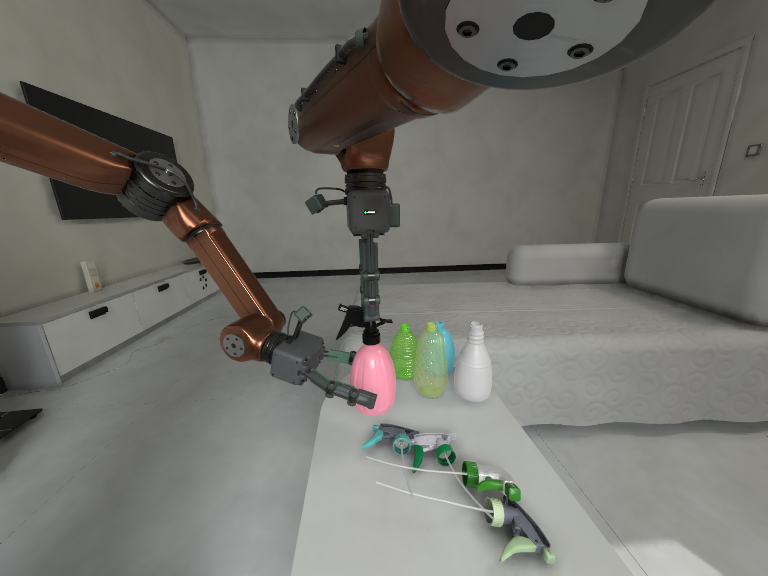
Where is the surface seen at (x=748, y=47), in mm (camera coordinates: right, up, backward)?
(2844, 1876, -2274)

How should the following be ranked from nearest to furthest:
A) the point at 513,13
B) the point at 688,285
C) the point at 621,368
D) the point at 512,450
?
the point at 513,13, the point at 512,450, the point at 621,368, the point at 688,285

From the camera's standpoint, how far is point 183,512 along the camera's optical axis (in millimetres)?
833

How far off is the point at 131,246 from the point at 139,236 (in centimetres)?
12.4

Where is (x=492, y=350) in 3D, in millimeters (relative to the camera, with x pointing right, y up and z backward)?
(370, -213, -995)

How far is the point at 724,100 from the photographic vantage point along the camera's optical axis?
96.44 inches

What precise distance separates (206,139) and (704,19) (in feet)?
16.213

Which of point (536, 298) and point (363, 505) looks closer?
point (363, 505)

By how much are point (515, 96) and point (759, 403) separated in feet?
11.599

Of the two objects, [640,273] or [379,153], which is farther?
[640,273]

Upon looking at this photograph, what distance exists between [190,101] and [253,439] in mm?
3600

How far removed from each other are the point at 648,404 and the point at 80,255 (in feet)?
9.959

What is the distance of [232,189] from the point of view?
345.4cm

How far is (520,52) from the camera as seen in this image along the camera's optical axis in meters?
0.116

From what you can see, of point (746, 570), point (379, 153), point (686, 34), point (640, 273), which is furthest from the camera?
point (686, 34)

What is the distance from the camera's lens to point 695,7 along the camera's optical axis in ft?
0.283

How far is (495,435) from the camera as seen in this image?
21.93 inches

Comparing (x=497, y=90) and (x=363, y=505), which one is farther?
(x=497, y=90)

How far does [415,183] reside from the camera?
3565mm

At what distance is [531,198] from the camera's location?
3700mm

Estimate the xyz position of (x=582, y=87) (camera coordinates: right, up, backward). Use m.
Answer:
(2.319, 2.342, -3.404)

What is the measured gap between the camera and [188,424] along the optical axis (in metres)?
1.180

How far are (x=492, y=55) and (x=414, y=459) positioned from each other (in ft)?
1.768
